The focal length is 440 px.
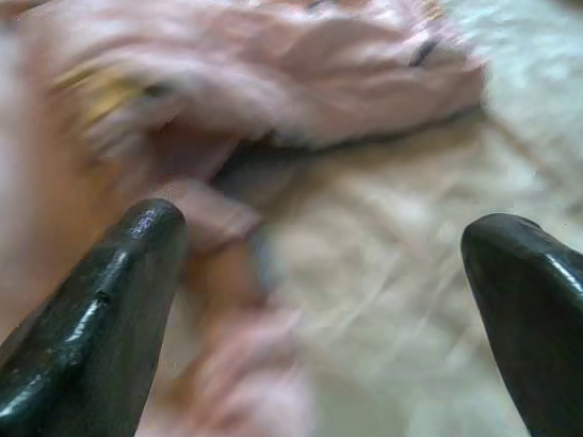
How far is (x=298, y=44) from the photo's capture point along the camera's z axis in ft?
0.91

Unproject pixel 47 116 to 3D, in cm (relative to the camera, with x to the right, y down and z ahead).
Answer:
(-10.3, -4.3, 17.9)

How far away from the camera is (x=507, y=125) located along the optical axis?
384 millimetres

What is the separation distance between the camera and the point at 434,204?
29.2cm

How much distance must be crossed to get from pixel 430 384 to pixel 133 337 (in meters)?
0.17

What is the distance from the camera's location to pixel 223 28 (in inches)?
10.07

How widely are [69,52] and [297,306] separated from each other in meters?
0.16

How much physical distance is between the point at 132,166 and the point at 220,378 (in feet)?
0.30

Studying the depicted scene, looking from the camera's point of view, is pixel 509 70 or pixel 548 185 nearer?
pixel 548 185

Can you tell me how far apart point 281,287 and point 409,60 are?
21.6cm

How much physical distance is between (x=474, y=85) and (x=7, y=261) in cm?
36.7

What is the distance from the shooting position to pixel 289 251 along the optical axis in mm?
245

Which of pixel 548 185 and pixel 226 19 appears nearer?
pixel 226 19

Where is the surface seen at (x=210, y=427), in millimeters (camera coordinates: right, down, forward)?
(-30, 78, 162)

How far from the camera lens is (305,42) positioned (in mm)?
280

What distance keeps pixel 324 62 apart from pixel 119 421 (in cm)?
26.8

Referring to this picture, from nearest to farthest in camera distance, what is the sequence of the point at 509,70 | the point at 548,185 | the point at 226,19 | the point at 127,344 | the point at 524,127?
the point at 127,344 < the point at 226,19 < the point at 548,185 < the point at 524,127 < the point at 509,70

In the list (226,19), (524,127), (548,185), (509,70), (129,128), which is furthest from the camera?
(509,70)

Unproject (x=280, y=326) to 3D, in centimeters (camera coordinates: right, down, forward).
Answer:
(-0.5, 4.9, 19.7)

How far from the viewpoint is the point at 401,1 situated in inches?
20.02

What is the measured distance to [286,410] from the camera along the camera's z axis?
0.565 ft

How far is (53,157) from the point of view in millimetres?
172

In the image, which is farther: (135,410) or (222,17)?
(222,17)
